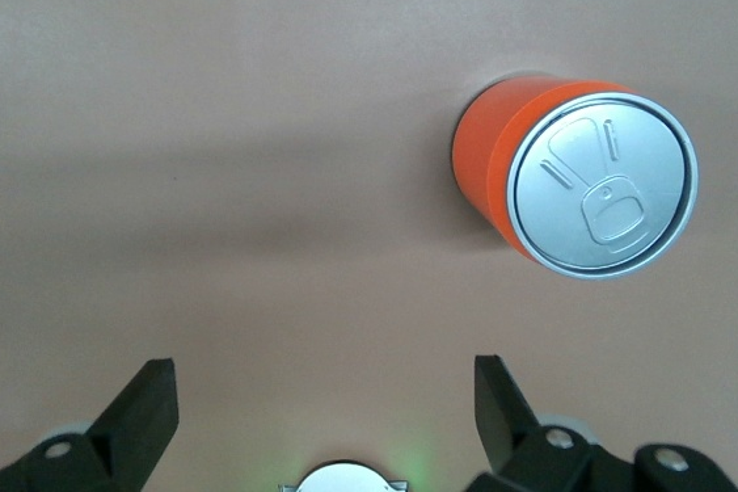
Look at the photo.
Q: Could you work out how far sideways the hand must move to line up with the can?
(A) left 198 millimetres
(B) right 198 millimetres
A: (B) right 198 millimetres
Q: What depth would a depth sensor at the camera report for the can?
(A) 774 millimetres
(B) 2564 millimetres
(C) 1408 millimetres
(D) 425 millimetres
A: (D) 425 millimetres
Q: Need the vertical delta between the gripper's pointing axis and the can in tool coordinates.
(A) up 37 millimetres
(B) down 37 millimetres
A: (A) up 37 millimetres
